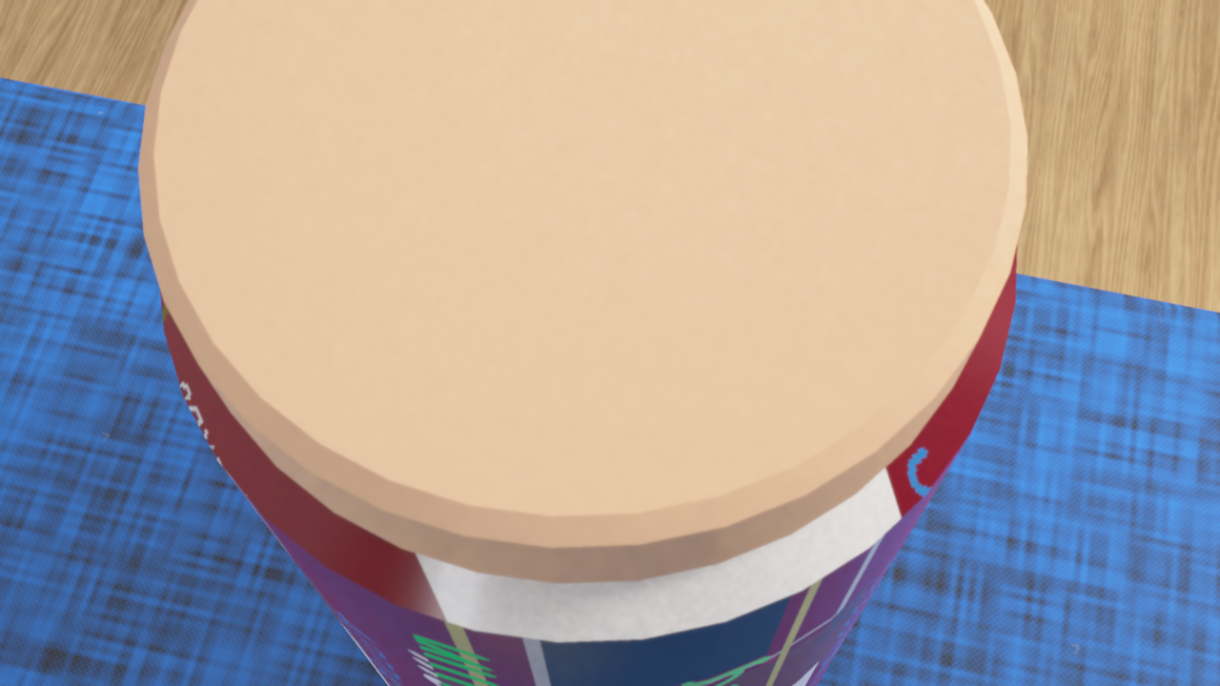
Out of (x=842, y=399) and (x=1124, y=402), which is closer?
(x=842, y=399)

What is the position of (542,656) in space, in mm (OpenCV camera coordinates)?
(-6, 30, 137)

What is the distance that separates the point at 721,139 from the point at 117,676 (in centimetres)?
18.4

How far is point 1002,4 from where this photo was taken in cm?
130.9

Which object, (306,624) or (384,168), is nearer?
(384,168)

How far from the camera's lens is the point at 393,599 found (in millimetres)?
132

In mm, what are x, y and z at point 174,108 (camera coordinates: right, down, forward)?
(-40, -21, 131)

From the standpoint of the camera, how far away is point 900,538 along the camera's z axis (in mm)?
149

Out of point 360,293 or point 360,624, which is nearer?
point 360,293

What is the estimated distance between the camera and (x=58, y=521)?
0.27 m

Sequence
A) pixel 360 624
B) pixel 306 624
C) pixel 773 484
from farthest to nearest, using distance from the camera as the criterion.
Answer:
pixel 306 624, pixel 360 624, pixel 773 484

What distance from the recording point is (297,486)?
5.22 inches

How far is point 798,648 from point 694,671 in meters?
0.02

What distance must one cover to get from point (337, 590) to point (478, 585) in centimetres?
2.2

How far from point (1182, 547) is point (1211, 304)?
99.3 centimetres

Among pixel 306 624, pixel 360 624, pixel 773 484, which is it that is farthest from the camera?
pixel 306 624

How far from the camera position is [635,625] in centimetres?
13.0

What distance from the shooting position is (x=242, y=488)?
5.37 inches

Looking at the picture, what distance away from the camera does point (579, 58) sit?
133mm

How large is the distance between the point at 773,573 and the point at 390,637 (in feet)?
0.15

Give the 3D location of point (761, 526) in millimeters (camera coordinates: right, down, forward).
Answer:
(13, 15, 120)

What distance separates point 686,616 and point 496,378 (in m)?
0.03

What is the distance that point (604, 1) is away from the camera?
0.14 metres
